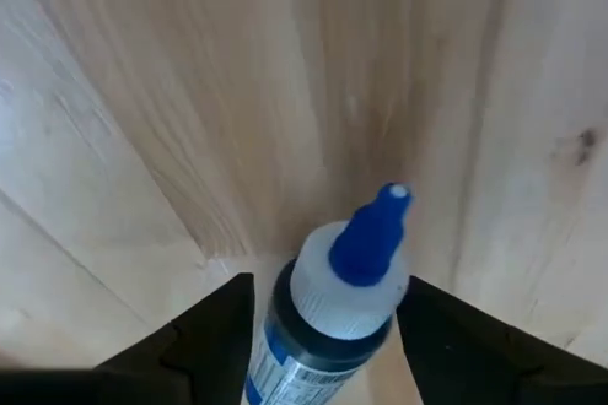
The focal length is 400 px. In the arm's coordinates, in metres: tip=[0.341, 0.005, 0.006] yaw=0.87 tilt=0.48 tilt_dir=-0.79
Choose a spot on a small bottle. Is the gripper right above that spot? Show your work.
Small bottle: pixel (326, 307)
Going straight down, the gripper lands at: (328, 291)
Offset right in the image: about -0.002 m
Offset up in the image: about 0.017 m, ignoring height (the point only appears below the landing spot because of the viewpoint)
Image right, in the arm's axes = (cos(yaw), sin(yaw)) = (cos(0.87), sin(0.87)) = (0.645, 0.764)
Image up, in the arm's axes = (-sin(yaw), cos(yaw)) = (-0.764, 0.645)
Move = offset right * image right + offset up * image up = -0.002 * (0.645, 0.764) + 0.017 * (-0.764, 0.645) = (-0.014, 0.009) m
Target = tip + move = (0.341, 0.005) + (-0.014, 0.009) = (0.327, 0.014) m
Distance to move = sqrt((-0.014)^2 + 0.009^2) = 0.017 m
Lined up (within 0.02 m)? 0.017 < 0.02, so yes
